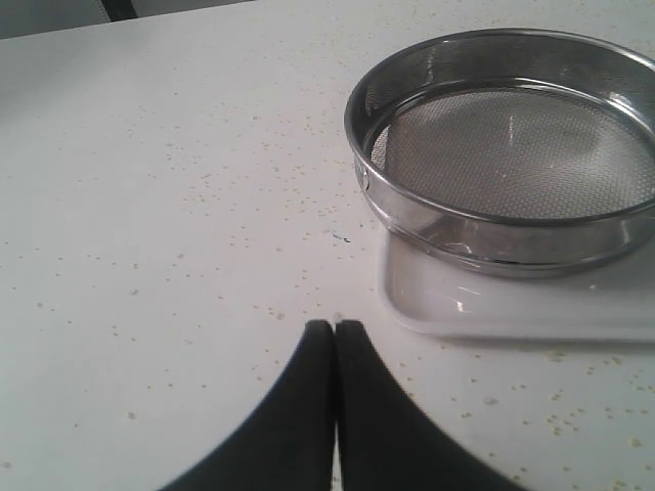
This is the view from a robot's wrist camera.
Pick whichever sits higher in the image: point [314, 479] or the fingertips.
the fingertips
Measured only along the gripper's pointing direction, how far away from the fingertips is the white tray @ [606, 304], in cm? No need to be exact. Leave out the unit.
13
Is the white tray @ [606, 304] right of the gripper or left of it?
right
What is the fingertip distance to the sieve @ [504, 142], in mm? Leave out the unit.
269
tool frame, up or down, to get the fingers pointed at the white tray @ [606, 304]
down
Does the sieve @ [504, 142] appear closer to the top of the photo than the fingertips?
yes
